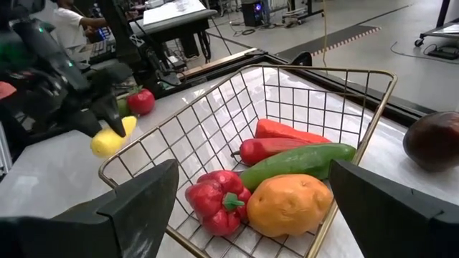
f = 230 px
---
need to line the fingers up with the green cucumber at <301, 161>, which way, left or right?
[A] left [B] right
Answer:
B
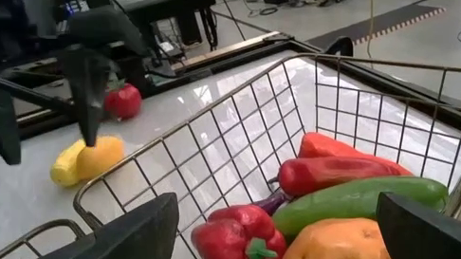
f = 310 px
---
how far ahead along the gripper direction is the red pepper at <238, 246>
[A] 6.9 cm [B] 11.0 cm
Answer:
B
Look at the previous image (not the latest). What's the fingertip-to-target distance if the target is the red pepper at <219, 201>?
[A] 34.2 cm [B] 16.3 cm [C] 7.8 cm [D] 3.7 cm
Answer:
B
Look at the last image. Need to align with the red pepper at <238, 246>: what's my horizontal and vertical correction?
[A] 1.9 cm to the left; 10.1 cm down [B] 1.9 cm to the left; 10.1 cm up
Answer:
A
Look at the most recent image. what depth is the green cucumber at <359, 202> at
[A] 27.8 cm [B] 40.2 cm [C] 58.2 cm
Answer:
A
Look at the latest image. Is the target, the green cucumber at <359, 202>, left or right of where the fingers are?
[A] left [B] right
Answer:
B
